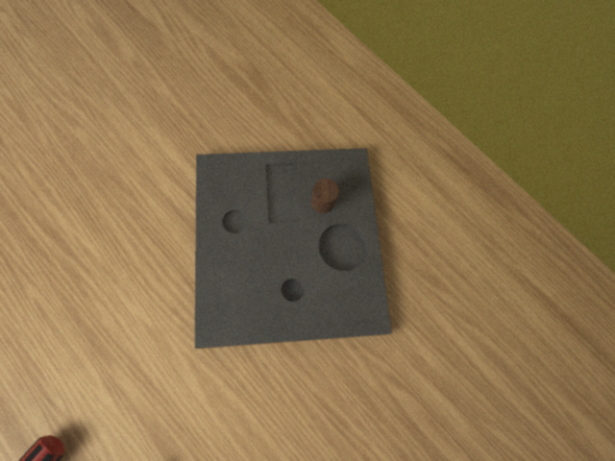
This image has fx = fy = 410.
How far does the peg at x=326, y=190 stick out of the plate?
Approximately 3.3 cm
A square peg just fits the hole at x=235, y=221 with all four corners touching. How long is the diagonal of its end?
Approximately 2.7 cm
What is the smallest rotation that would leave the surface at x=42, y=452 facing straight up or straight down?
Approximately 7°
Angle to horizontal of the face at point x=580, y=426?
Approximately 0°
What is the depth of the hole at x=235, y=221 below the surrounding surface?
Approximately 0.6 cm
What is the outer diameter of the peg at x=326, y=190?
Approximately 2.7 cm
